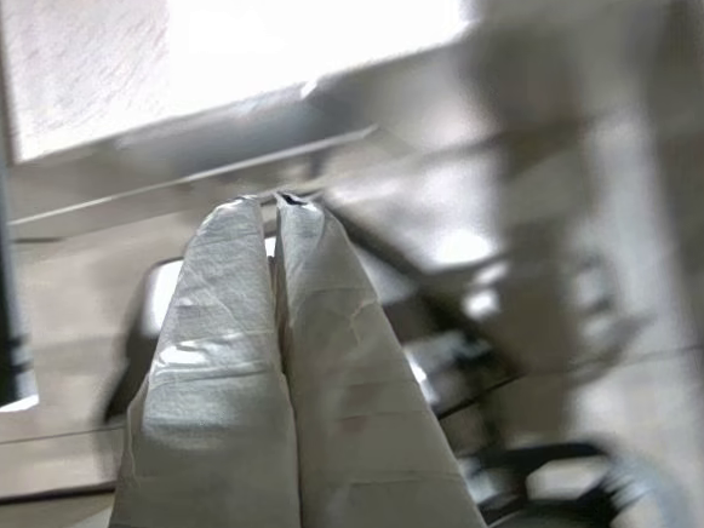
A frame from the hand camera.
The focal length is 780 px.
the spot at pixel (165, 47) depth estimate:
45.7 centimeters
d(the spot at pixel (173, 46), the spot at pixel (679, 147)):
27.6 centimeters
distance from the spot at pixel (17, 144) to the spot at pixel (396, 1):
25.5 centimeters
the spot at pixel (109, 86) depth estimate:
46.7 centimeters
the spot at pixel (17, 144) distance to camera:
48.5 centimeters
